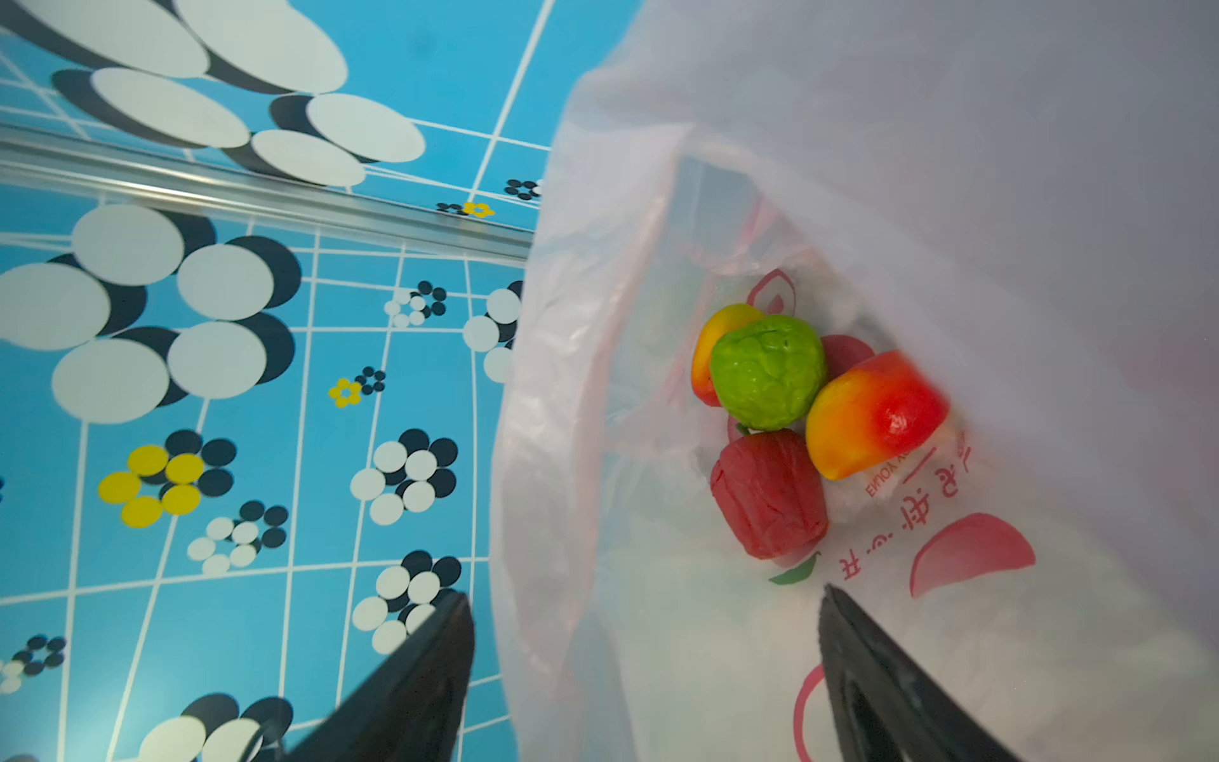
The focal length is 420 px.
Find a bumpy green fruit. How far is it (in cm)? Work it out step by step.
Pixel: (769, 369)
Endpoints: (718, 398), (823, 348)
Apparent size = sqrt((823 - 718)^2 + (398 - 348)^2) = 116 px
Physical size ≈ 7.0 cm
Distance = focal length * physical size / apparent size = 420 * 7.0 / 116 = 25.3 cm
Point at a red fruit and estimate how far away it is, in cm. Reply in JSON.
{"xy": [769, 491], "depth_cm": 27.4}
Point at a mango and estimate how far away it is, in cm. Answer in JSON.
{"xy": [870, 411], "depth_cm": 21.7}
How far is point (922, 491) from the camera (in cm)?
23.0
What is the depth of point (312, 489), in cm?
48.4
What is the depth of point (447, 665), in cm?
8.1
